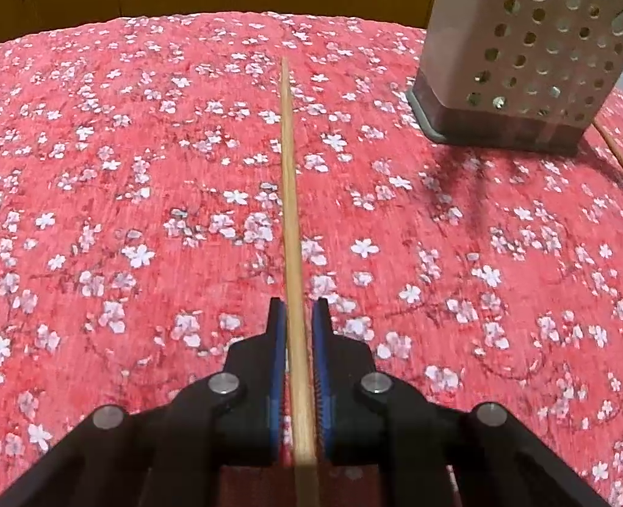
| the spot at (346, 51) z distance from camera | 24.7 cm. |
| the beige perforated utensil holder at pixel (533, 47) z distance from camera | 14.4 cm. |
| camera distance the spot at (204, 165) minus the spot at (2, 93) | -2.7 cm. |
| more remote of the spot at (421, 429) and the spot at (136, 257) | The spot at (136, 257). |
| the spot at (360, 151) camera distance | 18.4 cm. |
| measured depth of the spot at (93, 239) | 13.8 cm. |
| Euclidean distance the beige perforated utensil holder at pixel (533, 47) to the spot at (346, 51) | 14.3 cm. |
